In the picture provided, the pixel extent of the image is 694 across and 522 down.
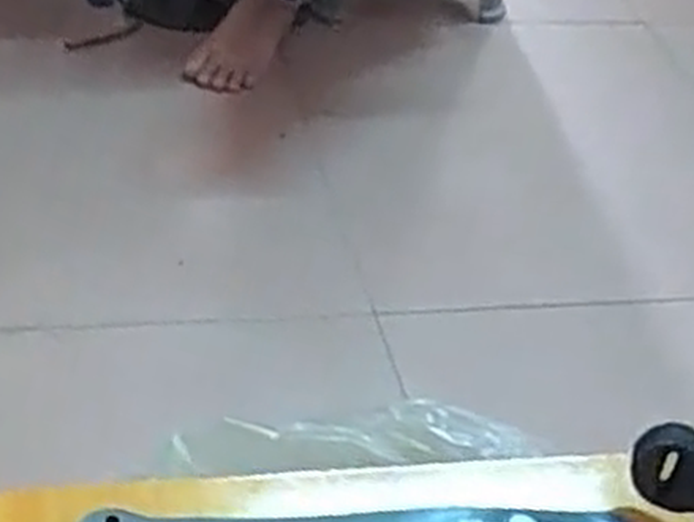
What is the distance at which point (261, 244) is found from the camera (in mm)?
1443

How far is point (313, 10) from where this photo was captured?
171.9 centimetres

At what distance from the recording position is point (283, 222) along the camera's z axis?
4.780 feet

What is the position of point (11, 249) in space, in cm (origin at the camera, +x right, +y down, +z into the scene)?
(-42.8, -1.5, 137.1)

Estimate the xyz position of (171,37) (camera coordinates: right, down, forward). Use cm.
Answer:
(-26.8, -34.2, 167.4)

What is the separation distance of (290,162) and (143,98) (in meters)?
0.24

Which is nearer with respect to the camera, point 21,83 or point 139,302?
point 139,302

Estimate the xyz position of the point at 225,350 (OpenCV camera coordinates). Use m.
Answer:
(-0.130, 0.095, 1.172)

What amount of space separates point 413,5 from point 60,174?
67.8 centimetres

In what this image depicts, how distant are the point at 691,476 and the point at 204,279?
3.254ft

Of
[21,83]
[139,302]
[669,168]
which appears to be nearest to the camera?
[139,302]

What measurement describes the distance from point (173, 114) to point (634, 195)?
0.71 metres

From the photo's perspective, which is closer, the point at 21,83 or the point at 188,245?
the point at 188,245

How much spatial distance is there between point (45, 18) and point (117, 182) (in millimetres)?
480

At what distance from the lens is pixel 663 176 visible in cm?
175.8

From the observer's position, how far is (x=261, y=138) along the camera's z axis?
1.53 meters

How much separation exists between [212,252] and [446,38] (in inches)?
25.04

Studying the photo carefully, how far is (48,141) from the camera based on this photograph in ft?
4.93

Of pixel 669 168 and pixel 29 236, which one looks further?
pixel 669 168

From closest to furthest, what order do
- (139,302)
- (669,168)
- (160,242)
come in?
(139,302) < (160,242) < (669,168)

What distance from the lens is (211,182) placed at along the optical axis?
1.49 meters

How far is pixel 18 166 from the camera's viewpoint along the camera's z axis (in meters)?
1.47

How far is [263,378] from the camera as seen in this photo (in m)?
1.15
